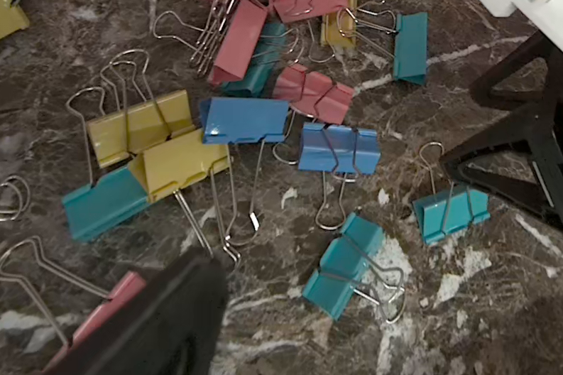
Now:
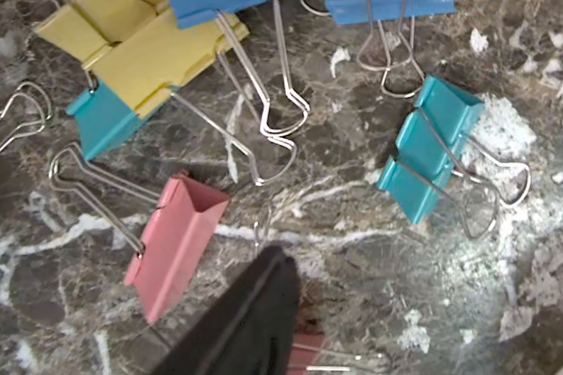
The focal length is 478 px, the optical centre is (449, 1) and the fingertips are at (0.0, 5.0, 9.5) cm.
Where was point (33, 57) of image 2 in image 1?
[31, 157]
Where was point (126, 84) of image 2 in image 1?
[152, 173]
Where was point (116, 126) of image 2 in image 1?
[114, 212]
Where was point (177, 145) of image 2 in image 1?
[135, 250]
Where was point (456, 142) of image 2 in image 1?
[366, 260]
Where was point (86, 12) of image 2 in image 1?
[129, 122]
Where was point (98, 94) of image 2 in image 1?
[99, 187]
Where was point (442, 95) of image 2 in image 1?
[361, 224]
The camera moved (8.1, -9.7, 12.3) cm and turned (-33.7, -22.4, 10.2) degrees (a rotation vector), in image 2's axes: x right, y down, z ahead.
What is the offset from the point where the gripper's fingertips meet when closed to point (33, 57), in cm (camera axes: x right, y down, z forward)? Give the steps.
Same point in image 1: (31, 157)
Lens distortion: small
With the camera's turn undone = (31, 157) rotated by (33.7, 22.4, -10.2) degrees = (299, -95)
Shift in x = 299 - 33 = 266 px
Pixels from centre = 299 - 449 = -150 px
Depth = (focal length * move right - pixels from centre * move ahead) / shift = (478 * 8.1 - (-150) * 12.3) / 266 = (3871.8 - (-1845)) / 266 = 5716.8 / 266 = 21.5 cm
Right of the camera = (x - centre x) * depth / focal length = (33 - 449) * 21.5 / 478 = -18.7 cm
Down from the camera = (y - centre y) * depth / focal length = (57 - 1) * 21.5 / 478 = 2.5 cm
From the fingertips = (right, down, depth) - fingertips = (-18.7, 2.5, 21.5) - (0.0, 5.0, 9.5) = (-18.7, -2.5, 12.0) cm
If I closed now, would that point be between the fingertips? no
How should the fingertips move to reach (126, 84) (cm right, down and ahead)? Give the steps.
Same point in image 1: (152, 173)
Lens distortion: small
With the camera's turn undone = (152, 173) rotated by (33.7, 22.4, -10.2) degrees = (385, -96)
Shift in x = 385 - 126 = 259 px
Pixels from centre = 385 - 449 = -64 px
Depth = (focal length * move right - pixels from centre * move ahead) / shift = (478 * 8.1 - (-64) * 12.3) / 259 = (3871.8 - (-787.2)) / 259 = 4659 / 259 = 18.0 cm
Right of the camera ~ -12.2 cm
Down from the camera ~ 2.9 cm
From the fingertips = (right, down, depth) - fingertips = (-12.2, 2.9, 18.0) - (0.0, 5.0, 9.5) = (-12.2, -2.1, 8.5) cm
If I closed now, would that point be between the fingertips? no
